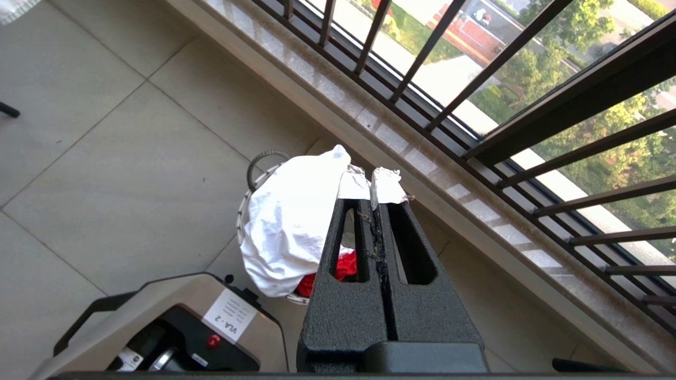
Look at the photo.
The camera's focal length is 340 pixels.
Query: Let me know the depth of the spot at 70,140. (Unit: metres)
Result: 0.984
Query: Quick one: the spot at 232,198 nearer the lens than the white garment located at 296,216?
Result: nope
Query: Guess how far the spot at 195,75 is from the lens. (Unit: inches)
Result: 41.3
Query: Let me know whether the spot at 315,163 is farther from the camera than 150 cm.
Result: nope
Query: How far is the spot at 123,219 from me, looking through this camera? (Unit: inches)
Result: 38.1
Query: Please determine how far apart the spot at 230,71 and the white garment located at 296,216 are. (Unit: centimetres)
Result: 59.5
